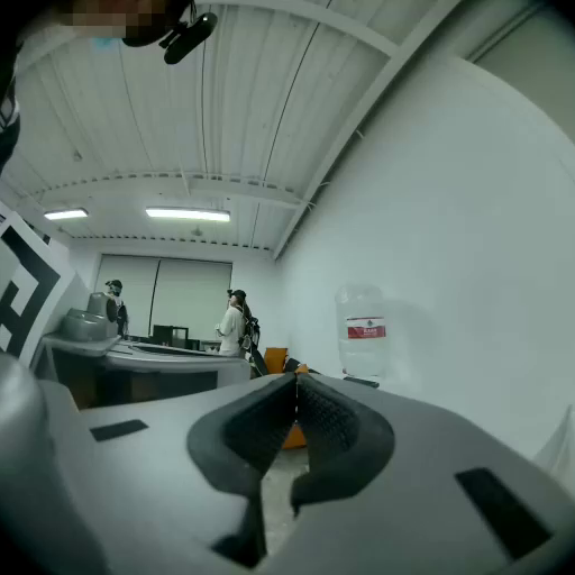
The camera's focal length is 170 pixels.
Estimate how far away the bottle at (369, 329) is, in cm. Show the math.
Actual size ≈ 23.6 cm
Opposite edges: (339, 331), (386, 328)
Apparent size = √((386 − 339)² + (331 − 328)²) = 47 px
Depth = focal length × actual size / apparent size = 170 × 23.6 / 47 = 85.4 cm
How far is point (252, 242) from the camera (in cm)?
344.9
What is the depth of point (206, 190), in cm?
174.4
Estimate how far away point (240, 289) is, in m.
3.42
